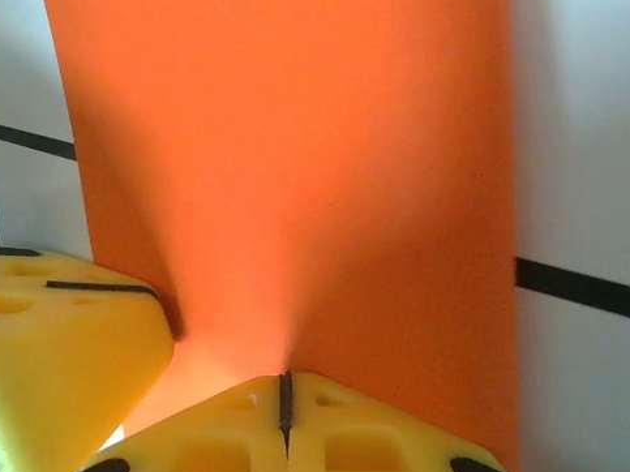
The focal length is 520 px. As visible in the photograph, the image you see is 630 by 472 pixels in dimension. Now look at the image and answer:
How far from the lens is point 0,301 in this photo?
9.2 centimetres

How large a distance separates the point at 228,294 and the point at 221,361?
16 mm

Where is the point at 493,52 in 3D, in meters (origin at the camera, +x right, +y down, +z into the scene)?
(0.021, -0.022, 0.062)

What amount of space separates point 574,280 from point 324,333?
3.8cm

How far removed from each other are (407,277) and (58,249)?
3.62 inches

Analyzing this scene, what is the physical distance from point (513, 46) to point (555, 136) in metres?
0.01

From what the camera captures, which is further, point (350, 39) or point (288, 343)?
point (288, 343)

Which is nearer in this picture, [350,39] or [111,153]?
[350,39]

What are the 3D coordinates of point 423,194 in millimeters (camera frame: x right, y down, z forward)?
(15, -6, 71)

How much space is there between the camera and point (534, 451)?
76 mm

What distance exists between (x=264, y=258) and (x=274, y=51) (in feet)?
0.11

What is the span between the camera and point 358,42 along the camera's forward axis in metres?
0.07

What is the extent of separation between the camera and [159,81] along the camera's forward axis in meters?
0.09

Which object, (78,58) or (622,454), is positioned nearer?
(622,454)

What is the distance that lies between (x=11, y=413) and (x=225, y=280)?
4.1 cm

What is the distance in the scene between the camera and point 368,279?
79mm

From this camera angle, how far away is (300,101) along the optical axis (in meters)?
0.08

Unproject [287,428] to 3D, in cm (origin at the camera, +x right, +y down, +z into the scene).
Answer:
(-0.4, 2.6, 7.2)

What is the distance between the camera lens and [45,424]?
0.08m

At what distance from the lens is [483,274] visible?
0.231ft

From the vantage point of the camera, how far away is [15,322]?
83 mm
